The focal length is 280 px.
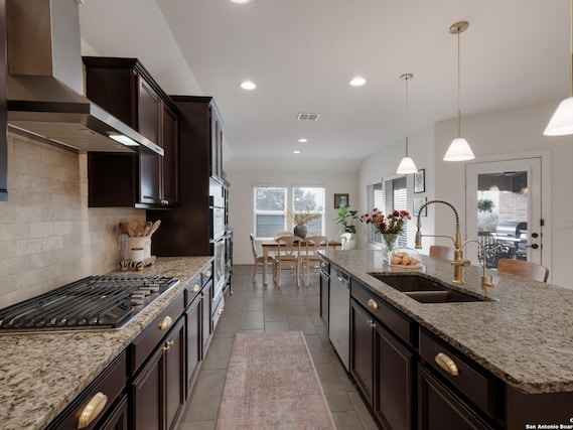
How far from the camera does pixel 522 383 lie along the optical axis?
704 millimetres

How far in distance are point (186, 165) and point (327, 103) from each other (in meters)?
1.91

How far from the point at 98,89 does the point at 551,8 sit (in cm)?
306

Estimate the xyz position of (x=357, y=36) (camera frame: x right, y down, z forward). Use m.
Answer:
(0.55, -1.37, 2.14)

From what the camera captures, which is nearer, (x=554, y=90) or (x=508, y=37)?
(x=508, y=37)

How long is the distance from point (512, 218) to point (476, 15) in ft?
9.80

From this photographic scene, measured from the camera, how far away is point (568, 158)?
3.39m

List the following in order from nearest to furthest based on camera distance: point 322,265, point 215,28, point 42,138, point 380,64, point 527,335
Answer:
1. point 527,335
2. point 42,138
3. point 215,28
4. point 380,64
5. point 322,265

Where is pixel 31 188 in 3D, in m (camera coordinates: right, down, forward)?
(-1.32, -0.14, 1.47)

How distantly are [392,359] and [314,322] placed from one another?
2.09 m

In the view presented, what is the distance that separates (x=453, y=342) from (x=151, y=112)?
2310 millimetres

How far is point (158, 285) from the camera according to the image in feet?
5.31

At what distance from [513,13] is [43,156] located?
309 centimetres

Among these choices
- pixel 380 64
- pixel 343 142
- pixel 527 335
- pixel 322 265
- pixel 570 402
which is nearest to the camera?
pixel 570 402

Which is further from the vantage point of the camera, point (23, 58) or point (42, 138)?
point (42, 138)

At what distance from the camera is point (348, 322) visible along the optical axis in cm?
212

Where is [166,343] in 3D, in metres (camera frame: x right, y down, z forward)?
(-0.62, 0.67, 1.46)

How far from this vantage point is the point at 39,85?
3.62ft

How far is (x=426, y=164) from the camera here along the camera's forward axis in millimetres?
4474

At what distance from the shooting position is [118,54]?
83.1 inches

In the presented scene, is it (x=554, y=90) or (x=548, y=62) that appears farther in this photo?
(x=554, y=90)

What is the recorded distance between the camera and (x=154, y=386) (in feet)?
4.27

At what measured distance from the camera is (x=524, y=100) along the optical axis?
3418mm
